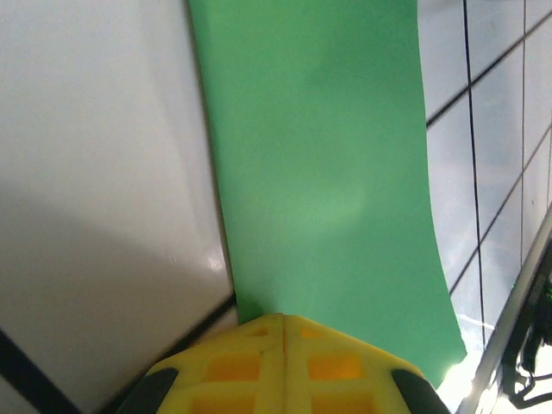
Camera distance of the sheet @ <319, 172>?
10.0 centimeters
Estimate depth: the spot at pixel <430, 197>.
15.5 centimeters
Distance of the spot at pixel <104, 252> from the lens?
6.2 centimeters
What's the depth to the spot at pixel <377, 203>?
12.3 centimeters
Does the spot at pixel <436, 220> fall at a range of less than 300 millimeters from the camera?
yes
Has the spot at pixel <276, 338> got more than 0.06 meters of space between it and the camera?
yes
